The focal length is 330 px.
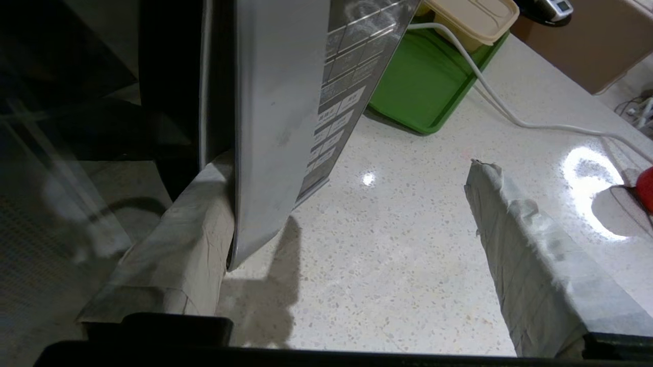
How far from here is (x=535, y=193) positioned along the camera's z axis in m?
0.38

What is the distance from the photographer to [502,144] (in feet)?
1.31

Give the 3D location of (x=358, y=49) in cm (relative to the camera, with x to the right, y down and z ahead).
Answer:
(1.3, -5.6, 13.5)

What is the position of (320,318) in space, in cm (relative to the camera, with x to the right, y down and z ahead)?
(-0.6, 10.5, 25.9)

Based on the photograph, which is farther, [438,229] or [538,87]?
[538,87]

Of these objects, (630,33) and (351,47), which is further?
(630,33)

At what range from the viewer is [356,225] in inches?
12.04

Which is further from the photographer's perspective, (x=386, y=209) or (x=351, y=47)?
(x=386, y=209)

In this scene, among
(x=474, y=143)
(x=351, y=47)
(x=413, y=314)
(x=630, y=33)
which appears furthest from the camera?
(x=630, y=33)

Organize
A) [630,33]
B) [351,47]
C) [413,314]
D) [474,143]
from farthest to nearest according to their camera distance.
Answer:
[630,33] → [474,143] → [413,314] → [351,47]

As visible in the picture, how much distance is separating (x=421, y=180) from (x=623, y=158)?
334 mm

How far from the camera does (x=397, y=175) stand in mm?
346

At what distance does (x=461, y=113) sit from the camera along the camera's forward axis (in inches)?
15.94

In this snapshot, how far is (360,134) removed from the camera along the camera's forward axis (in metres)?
0.36

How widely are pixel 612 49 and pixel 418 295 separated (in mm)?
1221

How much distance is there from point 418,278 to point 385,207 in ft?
0.24

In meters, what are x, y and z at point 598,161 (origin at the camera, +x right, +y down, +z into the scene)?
(0.364, -0.033, 0.436)

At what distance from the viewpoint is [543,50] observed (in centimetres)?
110.7

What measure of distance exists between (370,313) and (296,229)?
3.70 inches

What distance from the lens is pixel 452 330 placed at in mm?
280

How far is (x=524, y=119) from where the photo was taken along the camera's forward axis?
431 millimetres

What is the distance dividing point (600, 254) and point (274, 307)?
37.2 centimetres
